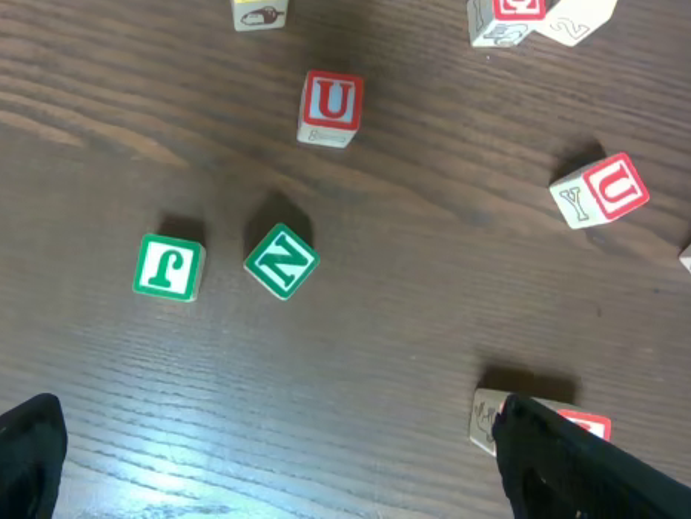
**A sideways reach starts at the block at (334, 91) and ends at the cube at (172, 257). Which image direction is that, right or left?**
left

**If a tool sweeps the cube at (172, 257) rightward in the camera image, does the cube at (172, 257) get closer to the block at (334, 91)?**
yes

